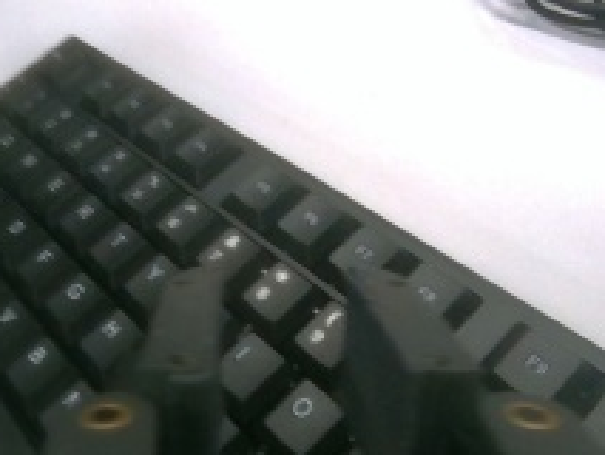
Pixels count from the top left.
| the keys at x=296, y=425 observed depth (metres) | 0.130 |
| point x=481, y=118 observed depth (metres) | 0.212 |
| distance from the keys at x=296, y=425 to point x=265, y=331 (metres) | 0.026 |
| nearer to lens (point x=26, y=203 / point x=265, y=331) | point x=265, y=331 |
